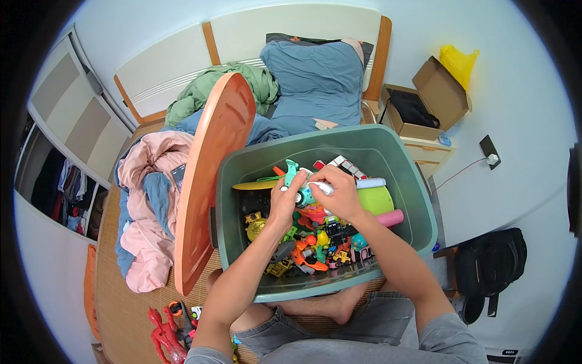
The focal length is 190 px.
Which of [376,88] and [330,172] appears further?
[376,88]

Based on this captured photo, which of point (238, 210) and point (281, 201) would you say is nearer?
point (281, 201)

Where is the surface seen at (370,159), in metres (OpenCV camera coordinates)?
(0.244, -0.104, 0.593)

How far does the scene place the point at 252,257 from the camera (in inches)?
12.69

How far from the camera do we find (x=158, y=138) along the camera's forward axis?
51.5 cm

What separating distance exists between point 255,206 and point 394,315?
529mm

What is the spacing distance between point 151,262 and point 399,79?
4.688 ft

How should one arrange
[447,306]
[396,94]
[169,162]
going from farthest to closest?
[396,94], [169,162], [447,306]

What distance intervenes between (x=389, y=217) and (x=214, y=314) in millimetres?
492

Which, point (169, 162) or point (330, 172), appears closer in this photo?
point (330, 172)

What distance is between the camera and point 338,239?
0.542 meters

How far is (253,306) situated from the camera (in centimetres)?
44.7

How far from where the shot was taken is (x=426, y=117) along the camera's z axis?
0.690 meters

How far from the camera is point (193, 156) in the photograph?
258mm

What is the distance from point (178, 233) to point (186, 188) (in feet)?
0.287

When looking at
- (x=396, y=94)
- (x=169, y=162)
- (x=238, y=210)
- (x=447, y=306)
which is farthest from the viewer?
(x=396, y=94)

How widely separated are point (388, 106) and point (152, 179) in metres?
1.071

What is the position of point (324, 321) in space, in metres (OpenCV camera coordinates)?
(0.090, 0.445, 0.515)

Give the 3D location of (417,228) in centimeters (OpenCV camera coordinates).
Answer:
(31.8, 10.3, 41.6)

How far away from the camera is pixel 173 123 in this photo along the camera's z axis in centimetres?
76.6

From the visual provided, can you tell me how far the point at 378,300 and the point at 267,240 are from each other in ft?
1.379

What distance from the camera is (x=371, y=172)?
60.2 cm

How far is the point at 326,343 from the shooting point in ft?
0.963
